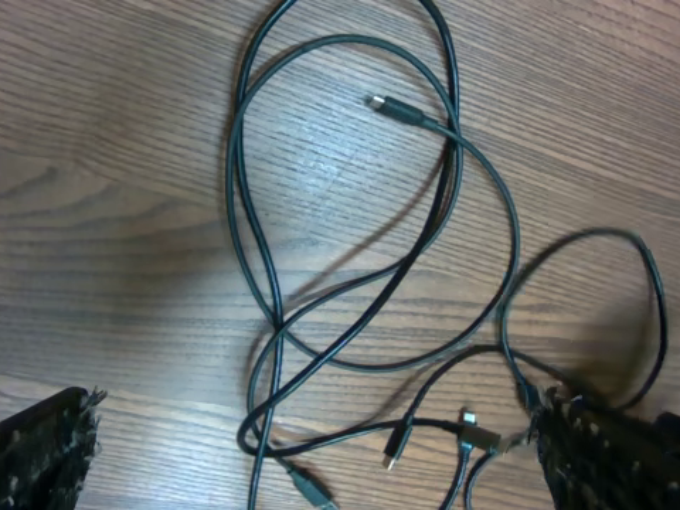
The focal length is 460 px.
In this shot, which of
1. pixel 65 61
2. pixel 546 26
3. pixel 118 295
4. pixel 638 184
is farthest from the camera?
pixel 638 184

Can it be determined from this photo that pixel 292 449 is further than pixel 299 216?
Yes

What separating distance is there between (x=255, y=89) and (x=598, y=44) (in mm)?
216

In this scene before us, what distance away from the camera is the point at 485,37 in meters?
0.273

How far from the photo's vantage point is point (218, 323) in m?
0.274

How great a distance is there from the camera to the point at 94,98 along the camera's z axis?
230 mm

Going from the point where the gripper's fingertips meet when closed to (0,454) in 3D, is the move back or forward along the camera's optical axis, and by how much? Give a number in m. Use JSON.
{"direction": "back", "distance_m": 0.028}

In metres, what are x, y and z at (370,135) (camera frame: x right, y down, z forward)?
(0.017, -0.070, 0.270)

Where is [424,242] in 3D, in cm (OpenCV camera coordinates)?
(5.3, -0.8, 29.3)

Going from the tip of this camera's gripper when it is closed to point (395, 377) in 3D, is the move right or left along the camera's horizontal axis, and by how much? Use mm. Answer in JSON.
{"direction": "right", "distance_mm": 42}

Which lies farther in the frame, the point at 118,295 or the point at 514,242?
the point at 514,242

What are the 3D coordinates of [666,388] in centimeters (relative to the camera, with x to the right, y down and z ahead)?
(26.4, 10.9, 37.9)

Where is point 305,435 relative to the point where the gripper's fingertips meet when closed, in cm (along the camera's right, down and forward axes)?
(-1.9, 8.7, 21.2)

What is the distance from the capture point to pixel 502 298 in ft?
1.044

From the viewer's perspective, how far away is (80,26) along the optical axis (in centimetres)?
22.1

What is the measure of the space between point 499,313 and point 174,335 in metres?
0.214

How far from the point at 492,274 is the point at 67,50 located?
27.8cm

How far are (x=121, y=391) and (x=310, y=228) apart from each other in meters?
0.149

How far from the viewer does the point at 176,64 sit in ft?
0.774

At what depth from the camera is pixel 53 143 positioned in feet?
0.755

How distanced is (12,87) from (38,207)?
60 millimetres

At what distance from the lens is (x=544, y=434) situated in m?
0.096

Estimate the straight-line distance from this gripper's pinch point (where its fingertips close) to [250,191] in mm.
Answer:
185

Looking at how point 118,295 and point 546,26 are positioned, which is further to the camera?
point 546,26

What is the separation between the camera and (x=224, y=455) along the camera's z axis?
0.296 metres

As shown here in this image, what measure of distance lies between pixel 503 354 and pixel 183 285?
0.735ft

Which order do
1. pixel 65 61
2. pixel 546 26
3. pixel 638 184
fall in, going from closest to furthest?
pixel 65 61, pixel 546 26, pixel 638 184
